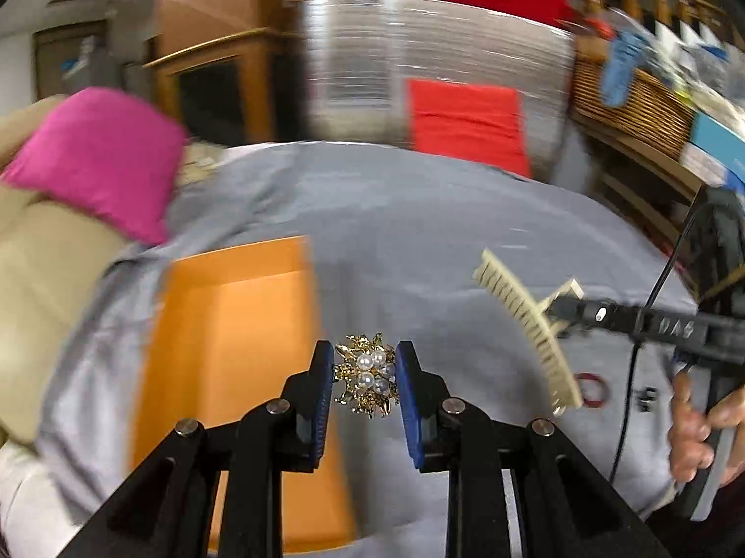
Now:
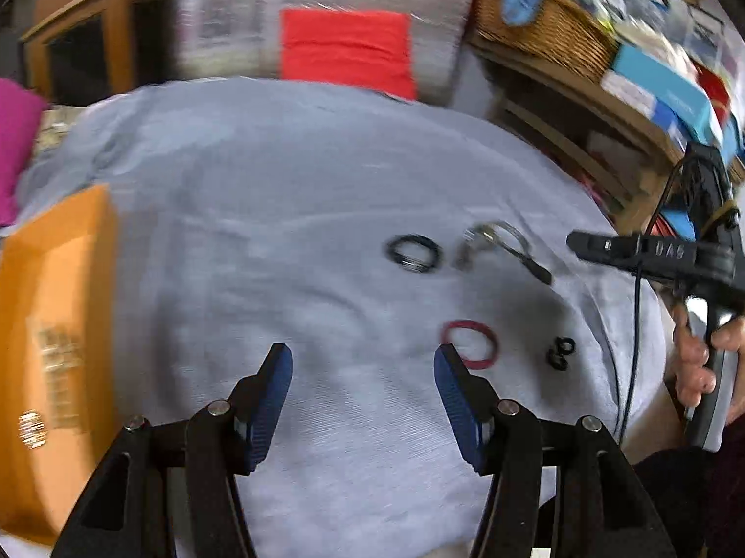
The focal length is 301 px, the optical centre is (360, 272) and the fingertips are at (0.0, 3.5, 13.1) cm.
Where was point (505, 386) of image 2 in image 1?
[610, 420]
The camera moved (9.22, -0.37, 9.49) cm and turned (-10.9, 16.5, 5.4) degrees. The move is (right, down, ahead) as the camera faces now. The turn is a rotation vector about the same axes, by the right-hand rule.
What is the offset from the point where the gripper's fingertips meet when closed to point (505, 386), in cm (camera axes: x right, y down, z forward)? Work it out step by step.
Match in image 1: (610, 420)
Lens distortion: too large to triangulate
Estimated depth ≈ 22.4 cm
Right of the camera ≈ 12.5 cm
Down from the camera ≈ 9.8 cm
Offset = (right, down, depth) - fingertips = (12.5, 9.8, 22.4) - (0.0, 3.5, 13.1) = (12.5, 6.3, 9.3) cm
Between the fingers? no
